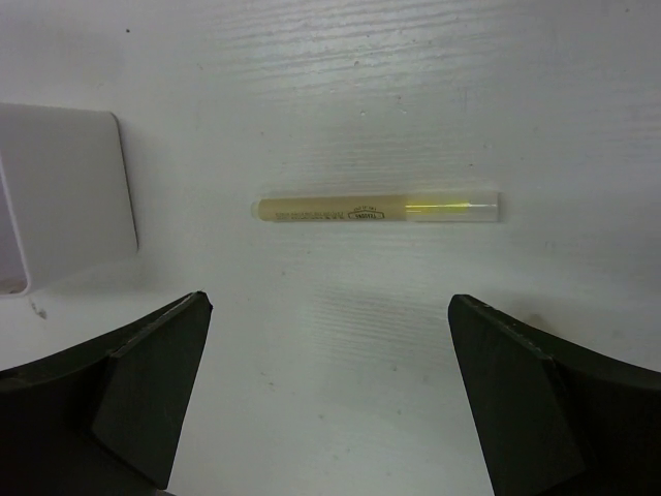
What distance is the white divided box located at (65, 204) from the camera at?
About 21.4 centimeters
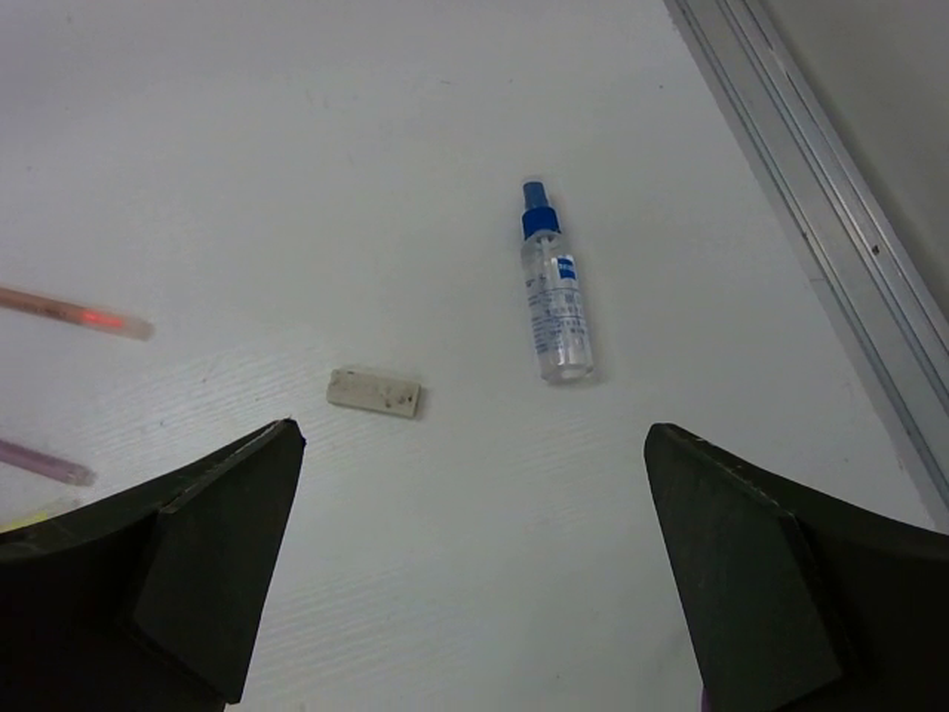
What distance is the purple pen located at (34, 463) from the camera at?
About 34.4 centimeters
